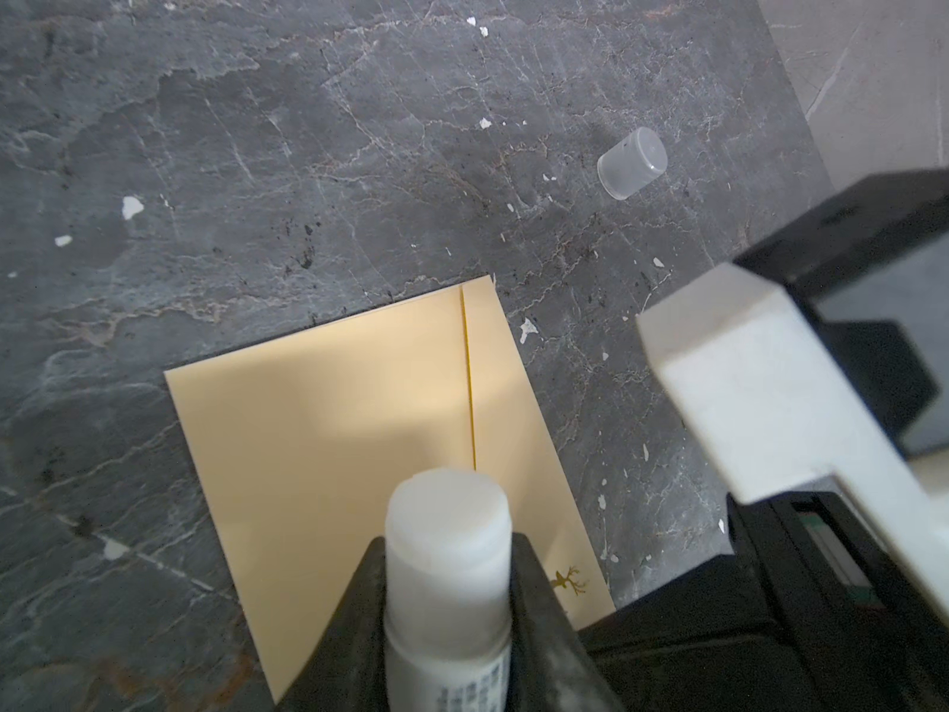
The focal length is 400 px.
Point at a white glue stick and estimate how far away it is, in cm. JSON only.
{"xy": [448, 510], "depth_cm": 6.9}
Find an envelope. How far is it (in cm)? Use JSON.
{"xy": [397, 391], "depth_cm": 12.9}
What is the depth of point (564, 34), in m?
0.231
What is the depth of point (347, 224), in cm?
13.4
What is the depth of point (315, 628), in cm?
10.3
